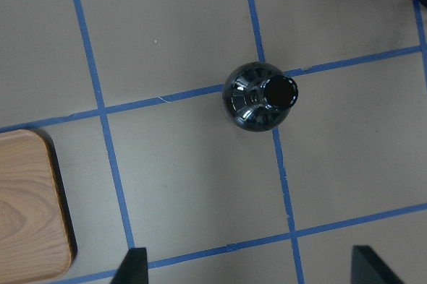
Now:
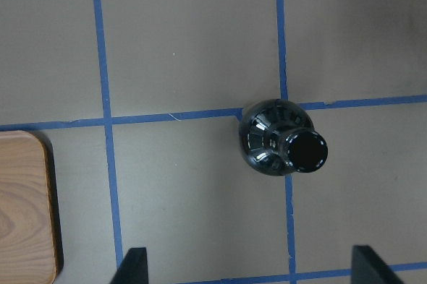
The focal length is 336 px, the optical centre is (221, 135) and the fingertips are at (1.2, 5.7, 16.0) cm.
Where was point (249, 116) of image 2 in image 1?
[230, 82]
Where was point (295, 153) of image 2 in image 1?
[270, 95]
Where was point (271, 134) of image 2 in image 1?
[250, 90]
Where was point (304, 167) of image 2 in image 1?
[280, 105]
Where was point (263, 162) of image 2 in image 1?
[249, 120]
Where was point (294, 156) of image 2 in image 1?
[270, 98]
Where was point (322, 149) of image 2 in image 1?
[292, 86]
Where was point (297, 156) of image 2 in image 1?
[273, 98]
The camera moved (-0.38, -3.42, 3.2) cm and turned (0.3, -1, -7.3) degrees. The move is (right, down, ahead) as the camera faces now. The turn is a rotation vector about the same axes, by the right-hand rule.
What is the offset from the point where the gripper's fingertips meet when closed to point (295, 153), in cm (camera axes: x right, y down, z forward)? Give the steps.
Same point in image 1: (270, 95)
Lens distortion: small
Corrected for the turn = (270, 95) rotated by (-0.3, 1, 7.3) degrees = (281, 104)
Disparity in y = 104 - 153 = -49 px
Pixels from centre = 104 - 135 = -31 px
Depth = (focal length · move down - pixels from centre · move ahead) / disparity = (336 · (-3.42) - (-31) · 3.2) / (-49) = (-1149.12 - (-99.2)) / (-49) = -1049.92 / (-49) = 21.4 cm
Right of the camera = (x - centre x) · depth / focal length = (295 - 221) · 21.4 / 336 = 4.7 cm
Down from the camera = (y - centre y) · depth / focal length = (153 - 135) · 21.4 / 336 = 1.1 cm
From the fingertips = (right, down, depth) - fingertips = (4.7, 1.1, 21.4) - (1.2, 5.7, 16.0) = (3.5, -4.6, 5.4) cm
Would the fingertips close on that exact spot? no
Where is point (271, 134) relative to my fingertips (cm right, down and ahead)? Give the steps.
Same point in image 1: (250, 90)
Lens distortion: small
Corrected for the turn = (250, 90) rotated by (-0.3, 1, 7.3) degrees = (261, 96)
Disparity in y = 96 - 134 = -38 px
Pixels from centre = 96 - 135 = -39 px
Depth = (focal length · move down - pixels from centre · move ahead) / disparity = (336 · (-3.42) - (-39) · 3.2) / (-38) = (-1149.12 - (-124.8)) / (-38) = -1024.32 / (-38) = 27.0 cm
Right of the camera = (x - centre x) · depth / focal length = (271 - 221) · 27.0 / 336 = 4.0 cm
Down from the camera = (y - centre y) · depth / focal length = (134 - 135) · 27.0 / 336 = -0.1 cm
From the fingertips = (right, down, depth) - fingertips = (4.0, -0.1, 27.0) - (1.2, 5.7, 16.0) = (2.8, -5.8, 11.0) cm
Would the fingertips close on that exact spot? no
